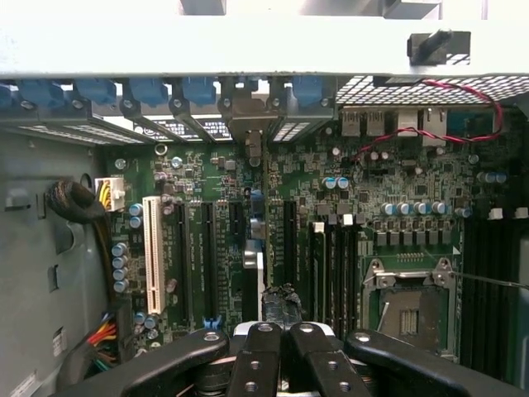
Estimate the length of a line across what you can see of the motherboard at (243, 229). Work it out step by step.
Physical size: about 27.6 cm
Endpoints: (112, 225), (462, 236)
Size in the image = sqrt((462 - 112)^2 + (236 - 225)^2) = 350 px
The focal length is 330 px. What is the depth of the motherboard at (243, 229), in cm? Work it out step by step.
Depth = focal length * physical size / size in the image = 330 * 27.6 / 350 = 26.0 cm
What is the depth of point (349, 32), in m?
0.10
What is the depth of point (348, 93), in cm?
18.7
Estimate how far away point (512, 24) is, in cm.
9.8
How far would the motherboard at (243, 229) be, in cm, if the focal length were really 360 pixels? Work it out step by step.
Depth = focal length * physical size / size in the image = 360 * 27.6 / 350 = 28.4 cm
